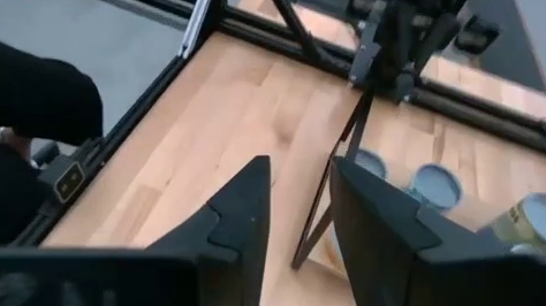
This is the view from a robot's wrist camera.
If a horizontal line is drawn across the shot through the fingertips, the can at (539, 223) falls below it.
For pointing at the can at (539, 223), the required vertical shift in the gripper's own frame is down.
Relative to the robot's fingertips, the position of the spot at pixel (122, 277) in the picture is lower.
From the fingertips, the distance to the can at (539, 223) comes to 45 centimetres.
